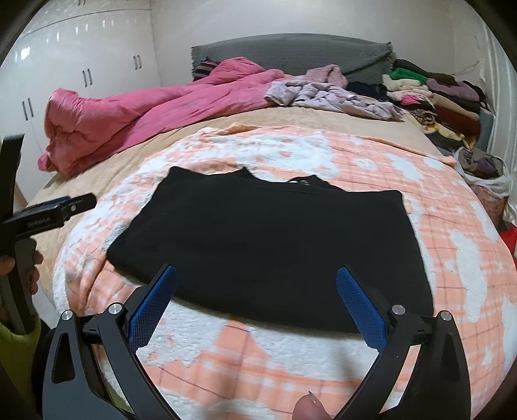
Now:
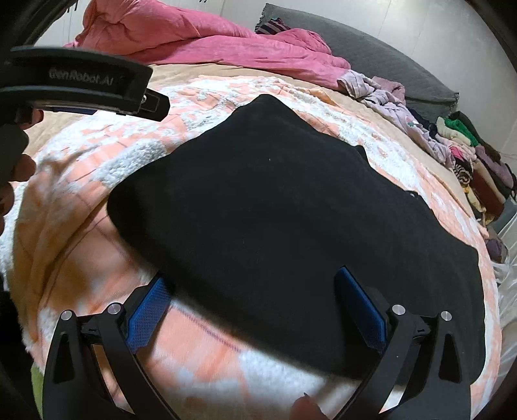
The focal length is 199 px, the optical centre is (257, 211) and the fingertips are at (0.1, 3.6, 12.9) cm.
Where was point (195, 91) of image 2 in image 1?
[140, 178]
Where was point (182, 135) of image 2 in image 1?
[134, 213]
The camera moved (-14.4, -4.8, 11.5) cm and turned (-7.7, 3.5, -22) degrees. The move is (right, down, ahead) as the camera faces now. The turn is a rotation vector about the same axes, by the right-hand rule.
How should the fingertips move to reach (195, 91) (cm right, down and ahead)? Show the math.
Match in image 1: (140, 178)
Lens distortion: too large to triangulate
Depth by eye ≈ 24.9 cm
Right of the camera ≈ -9.2 cm
Down from the camera ≈ -18.2 cm
From the fingertips = (right, down, depth) - fingertips = (-9.2, -18.2, 24.9) - (0.1, 3.6, 12.9) = (-9.3, -21.8, 12.0) cm
Between the fingers? no
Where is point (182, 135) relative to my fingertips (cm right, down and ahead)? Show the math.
Match in image 1: (134, 213)
Lens distortion: too large to triangulate
Depth by eye ≈ 18.4 cm
Right of the camera ≈ -7.7 cm
Down from the camera ≈ -7.9 cm
From the fingertips = (right, down, depth) - fingertips = (-7.7, -7.9, 18.4) - (0.1, 3.6, 12.9) = (-7.8, -11.5, 5.5) cm
Between the fingers? no
